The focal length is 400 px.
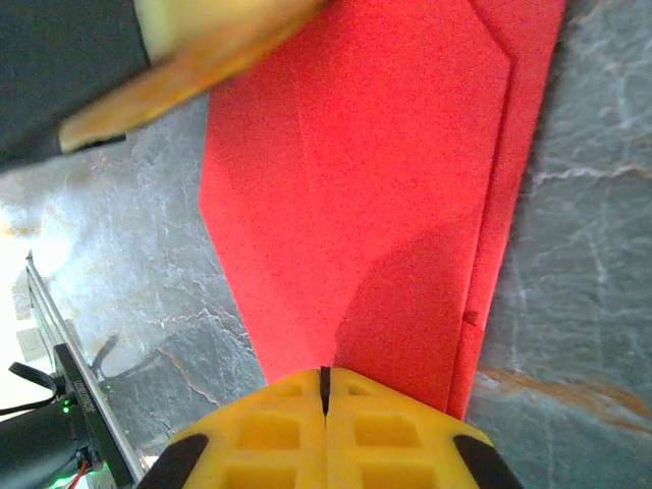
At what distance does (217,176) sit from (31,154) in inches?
2.11

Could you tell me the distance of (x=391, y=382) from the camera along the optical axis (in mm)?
82

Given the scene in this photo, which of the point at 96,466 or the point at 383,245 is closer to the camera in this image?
the point at 383,245

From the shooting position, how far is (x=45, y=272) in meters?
0.43

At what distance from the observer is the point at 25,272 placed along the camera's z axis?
1.798ft

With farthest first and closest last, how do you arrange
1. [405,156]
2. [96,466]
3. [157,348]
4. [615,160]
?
[96,466], [157,348], [405,156], [615,160]

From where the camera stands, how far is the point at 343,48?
75 millimetres

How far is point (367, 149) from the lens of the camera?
76 millimetres

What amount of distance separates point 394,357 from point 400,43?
0.190ft

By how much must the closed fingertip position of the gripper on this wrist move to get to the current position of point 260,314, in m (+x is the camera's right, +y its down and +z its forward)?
(-0.020, -0.014, 0.021)

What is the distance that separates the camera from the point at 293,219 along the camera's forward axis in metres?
0.10

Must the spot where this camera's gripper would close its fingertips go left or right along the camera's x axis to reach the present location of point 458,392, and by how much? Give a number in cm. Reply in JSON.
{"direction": "right", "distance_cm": 2.3}

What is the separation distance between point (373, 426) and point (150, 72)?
0.07m

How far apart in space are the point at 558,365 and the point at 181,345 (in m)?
0.15

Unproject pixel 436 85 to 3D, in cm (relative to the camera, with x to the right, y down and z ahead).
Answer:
(1.7, -2.5, 6.4)

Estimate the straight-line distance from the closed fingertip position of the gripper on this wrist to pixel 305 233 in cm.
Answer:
3.7

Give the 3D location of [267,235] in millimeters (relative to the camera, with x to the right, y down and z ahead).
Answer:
(-17, -1, 105)

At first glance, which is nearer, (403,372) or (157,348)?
(403,372)

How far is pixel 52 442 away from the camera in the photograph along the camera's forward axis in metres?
0.31

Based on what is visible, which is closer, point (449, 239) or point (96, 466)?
point (449, 239)

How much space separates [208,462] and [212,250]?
8.5cm

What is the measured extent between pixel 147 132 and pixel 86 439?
0.29m

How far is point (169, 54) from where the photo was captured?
59mm

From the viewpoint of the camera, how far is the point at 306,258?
0.312 ft

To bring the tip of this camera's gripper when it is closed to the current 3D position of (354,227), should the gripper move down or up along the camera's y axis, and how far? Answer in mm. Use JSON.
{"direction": "up", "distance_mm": 38}

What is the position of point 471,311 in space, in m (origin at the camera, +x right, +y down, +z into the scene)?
(0.024, 0.012, 0.067)

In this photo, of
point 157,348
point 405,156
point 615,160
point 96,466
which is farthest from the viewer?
point 96,466
